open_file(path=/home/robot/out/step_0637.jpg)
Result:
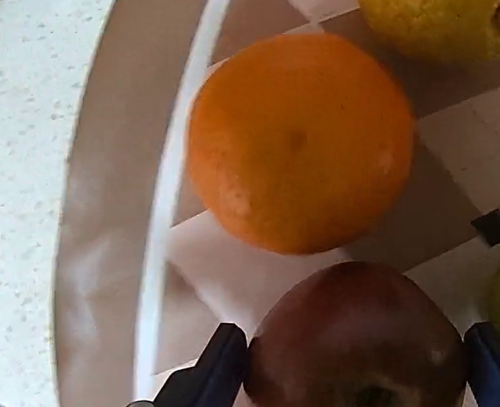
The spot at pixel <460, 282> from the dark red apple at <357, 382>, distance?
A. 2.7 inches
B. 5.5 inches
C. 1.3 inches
A. 2.7 inches
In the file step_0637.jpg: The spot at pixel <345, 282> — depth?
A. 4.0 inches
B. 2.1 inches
A. 4.0 inches
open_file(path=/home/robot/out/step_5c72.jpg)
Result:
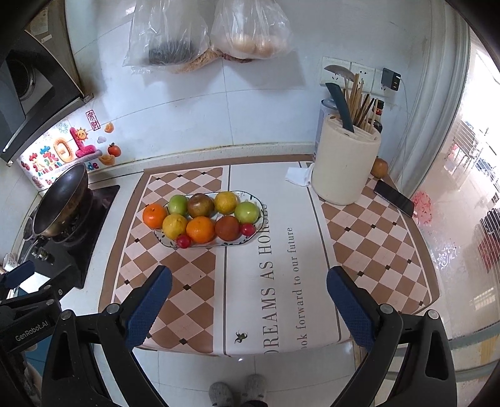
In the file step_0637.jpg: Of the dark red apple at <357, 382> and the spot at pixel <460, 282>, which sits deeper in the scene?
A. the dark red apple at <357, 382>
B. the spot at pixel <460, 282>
B. the spot at pixel <460, 282>
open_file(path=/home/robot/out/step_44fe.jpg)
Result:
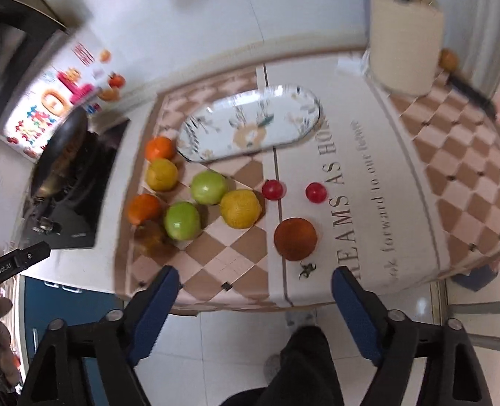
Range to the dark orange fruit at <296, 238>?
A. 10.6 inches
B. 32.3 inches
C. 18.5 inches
A. 10.6 inches
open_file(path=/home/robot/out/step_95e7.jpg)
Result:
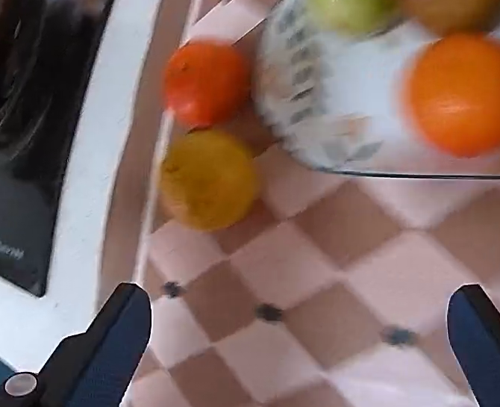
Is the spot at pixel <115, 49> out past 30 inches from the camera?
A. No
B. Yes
A. No
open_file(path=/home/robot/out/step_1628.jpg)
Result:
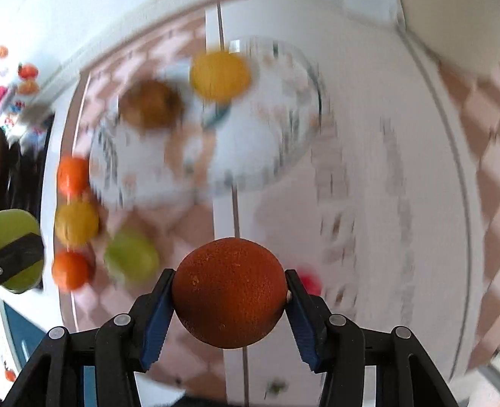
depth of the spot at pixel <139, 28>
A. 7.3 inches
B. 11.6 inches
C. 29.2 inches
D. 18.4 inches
B. 11.6 inches
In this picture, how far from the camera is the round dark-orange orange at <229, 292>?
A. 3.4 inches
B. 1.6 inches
A. 3.4 inches
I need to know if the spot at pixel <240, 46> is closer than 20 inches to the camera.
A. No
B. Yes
B. Yes
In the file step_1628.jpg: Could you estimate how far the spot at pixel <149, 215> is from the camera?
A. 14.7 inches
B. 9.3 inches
B. 9.3 inches
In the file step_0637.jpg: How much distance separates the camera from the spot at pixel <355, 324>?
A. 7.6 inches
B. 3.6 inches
B. 3.6 inches
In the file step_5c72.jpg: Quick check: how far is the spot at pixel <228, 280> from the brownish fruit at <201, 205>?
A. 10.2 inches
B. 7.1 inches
B. 7.1 inches
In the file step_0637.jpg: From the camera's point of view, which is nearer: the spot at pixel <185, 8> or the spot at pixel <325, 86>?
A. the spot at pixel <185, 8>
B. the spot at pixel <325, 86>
B. the spot at pixel <325, 86>
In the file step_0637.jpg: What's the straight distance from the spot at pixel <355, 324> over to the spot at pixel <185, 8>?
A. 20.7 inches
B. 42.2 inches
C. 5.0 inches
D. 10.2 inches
C. 5.0 inches
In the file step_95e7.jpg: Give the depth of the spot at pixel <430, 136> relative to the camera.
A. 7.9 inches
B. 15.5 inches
A. 7.9 inches
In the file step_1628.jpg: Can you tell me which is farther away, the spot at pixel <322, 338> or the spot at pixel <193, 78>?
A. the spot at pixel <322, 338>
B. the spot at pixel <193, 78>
B. the spot at pixel <193, 78>
